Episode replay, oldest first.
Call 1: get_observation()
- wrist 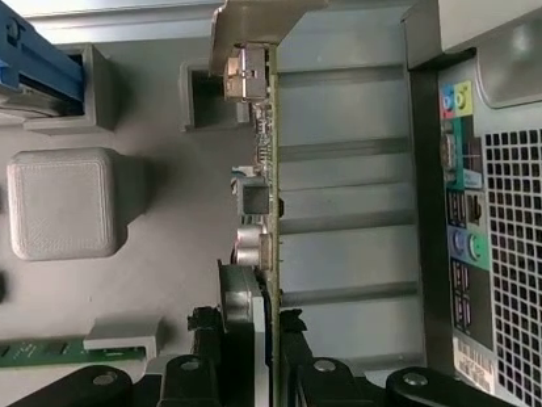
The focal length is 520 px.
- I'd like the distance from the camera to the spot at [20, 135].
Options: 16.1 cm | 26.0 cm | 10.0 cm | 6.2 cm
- 26.0 cm
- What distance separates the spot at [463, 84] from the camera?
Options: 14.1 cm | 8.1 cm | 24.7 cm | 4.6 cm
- 24.7 cm
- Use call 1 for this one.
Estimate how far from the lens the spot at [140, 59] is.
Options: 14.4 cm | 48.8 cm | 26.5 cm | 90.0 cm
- 26.5 cm
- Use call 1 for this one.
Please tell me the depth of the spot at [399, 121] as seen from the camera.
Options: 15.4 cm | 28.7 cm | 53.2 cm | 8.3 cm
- 28.7 cm
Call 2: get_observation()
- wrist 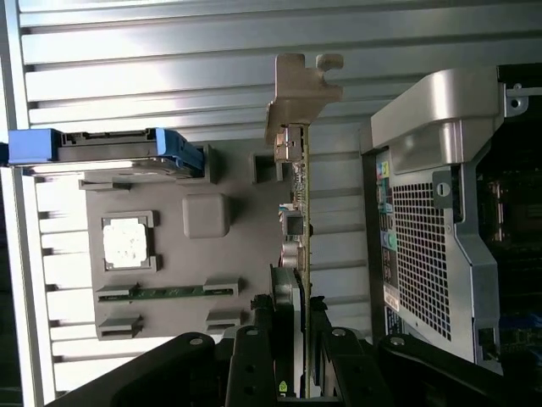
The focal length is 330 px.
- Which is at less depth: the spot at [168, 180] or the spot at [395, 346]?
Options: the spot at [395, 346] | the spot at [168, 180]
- the spot at [395, 346]
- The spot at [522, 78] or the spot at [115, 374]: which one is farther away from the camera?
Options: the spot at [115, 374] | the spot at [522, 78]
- the spot at [522, 78]
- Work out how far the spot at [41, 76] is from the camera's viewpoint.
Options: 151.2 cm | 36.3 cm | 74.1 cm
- 36.3 cm
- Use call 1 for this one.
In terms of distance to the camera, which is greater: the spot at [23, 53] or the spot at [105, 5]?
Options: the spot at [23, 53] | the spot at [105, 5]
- the spot at [105, 5]
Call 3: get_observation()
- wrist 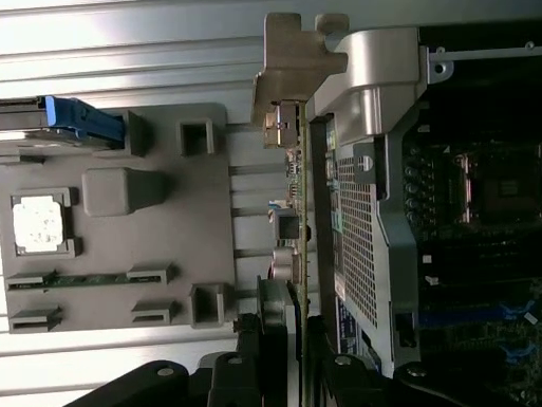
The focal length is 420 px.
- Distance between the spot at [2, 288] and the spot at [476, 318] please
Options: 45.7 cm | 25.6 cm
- 45.7 cm
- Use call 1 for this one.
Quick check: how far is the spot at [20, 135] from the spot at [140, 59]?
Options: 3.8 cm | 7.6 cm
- 7.6 cm
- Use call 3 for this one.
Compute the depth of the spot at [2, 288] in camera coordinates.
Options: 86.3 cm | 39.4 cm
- 39.4 cm
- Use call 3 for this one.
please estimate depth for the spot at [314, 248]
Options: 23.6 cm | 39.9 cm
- 39.9 cm
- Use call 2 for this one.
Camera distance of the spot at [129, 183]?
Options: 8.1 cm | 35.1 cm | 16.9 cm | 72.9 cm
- 35.1 cm
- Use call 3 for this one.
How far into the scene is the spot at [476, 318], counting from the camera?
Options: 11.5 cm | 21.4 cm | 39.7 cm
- 39.7 cm
